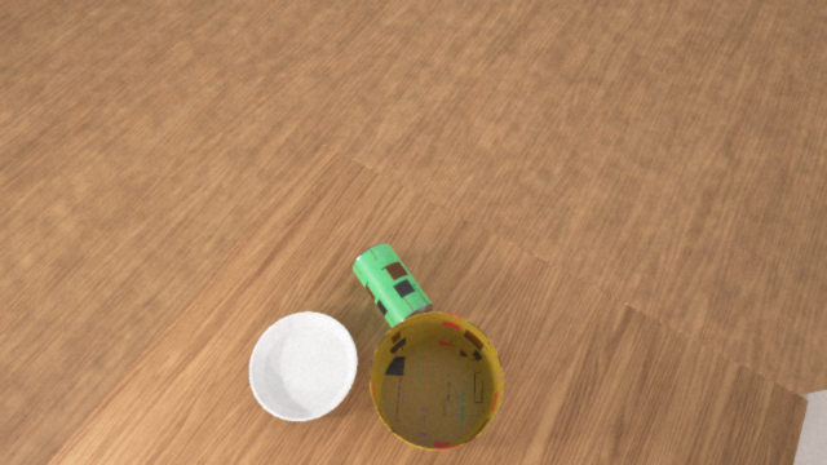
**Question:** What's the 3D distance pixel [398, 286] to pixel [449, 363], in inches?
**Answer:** 5

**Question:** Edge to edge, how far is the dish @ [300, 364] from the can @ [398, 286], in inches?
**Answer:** 2

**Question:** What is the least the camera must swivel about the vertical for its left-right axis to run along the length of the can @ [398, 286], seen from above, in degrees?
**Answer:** 56

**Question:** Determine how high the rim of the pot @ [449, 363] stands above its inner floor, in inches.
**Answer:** 4

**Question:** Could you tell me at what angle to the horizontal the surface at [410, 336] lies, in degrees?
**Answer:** 85

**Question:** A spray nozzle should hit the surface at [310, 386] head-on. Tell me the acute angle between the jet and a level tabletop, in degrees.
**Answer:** 90

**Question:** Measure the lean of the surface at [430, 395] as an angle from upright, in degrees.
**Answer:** 90

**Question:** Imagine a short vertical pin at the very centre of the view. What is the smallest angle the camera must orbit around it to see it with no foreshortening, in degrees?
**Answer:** 63

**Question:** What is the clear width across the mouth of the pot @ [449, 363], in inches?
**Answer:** 6

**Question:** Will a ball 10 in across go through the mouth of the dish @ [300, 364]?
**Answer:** nope

